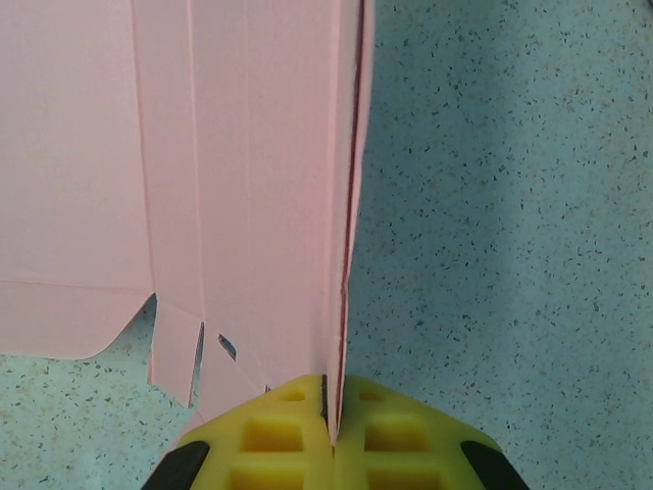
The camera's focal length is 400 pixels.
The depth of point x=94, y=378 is 231 mm.
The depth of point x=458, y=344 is 263 mm.
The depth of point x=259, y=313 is 126 mm.
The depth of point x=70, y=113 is 183 mm.
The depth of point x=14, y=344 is 187 mm.
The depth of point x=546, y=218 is 263 mm.
